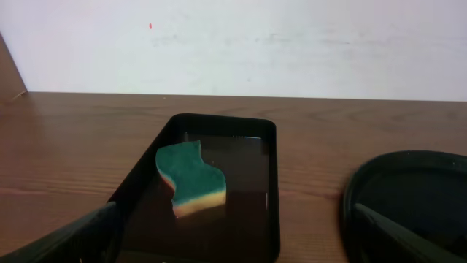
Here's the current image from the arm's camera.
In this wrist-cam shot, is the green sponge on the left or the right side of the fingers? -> Should be left.
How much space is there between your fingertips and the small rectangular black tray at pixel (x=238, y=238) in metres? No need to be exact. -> About 0.19m straight-line.
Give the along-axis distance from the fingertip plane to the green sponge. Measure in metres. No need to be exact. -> Around 0.18m to go.
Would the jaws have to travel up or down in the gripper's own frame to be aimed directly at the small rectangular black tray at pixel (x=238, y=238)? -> It's down.
